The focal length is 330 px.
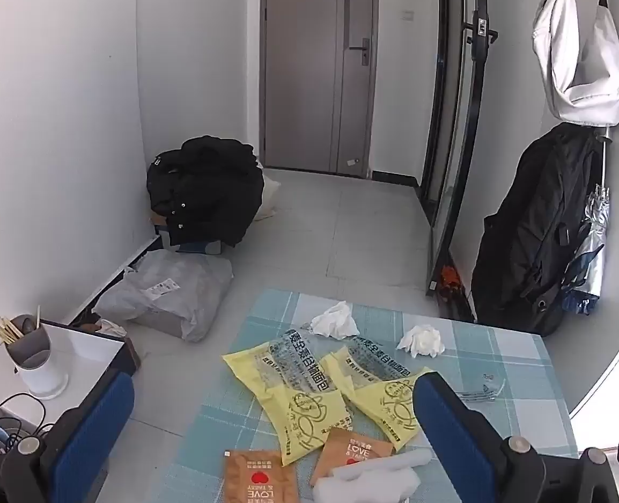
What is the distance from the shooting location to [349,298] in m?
1.175

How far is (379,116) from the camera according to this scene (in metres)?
2.280

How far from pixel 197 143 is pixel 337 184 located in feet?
4.320

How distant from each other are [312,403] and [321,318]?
11.8 centimetres

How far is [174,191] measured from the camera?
1.027 m

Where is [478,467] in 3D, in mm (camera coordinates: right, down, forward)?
(44, 51, 61)

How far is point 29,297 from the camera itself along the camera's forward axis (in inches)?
25.38

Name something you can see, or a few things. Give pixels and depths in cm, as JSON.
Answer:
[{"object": "white side stand", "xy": [94, 351], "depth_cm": 64.8}, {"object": "backpack", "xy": [534, 233], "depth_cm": 48.6}, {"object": "grey parcel", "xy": [169, 297], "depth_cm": 87.8}, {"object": "black bag", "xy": [207, 190], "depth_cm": 105.4}]

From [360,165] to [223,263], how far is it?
1.682m

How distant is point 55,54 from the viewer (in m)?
0.580

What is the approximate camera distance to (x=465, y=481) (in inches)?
2.56

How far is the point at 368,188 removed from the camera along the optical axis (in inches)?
91.55

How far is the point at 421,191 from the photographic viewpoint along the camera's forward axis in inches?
86.24

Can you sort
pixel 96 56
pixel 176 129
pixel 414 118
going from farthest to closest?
pixel 414 118 → pixel 176 129 → pixel 96 56

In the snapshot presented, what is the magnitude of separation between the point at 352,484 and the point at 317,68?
2.483 metres

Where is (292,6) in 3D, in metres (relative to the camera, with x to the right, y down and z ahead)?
(-0.063, -1.808, 1.944)

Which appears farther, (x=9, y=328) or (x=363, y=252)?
(x=363, y=252)

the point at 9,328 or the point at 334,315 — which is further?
the point at 9,328
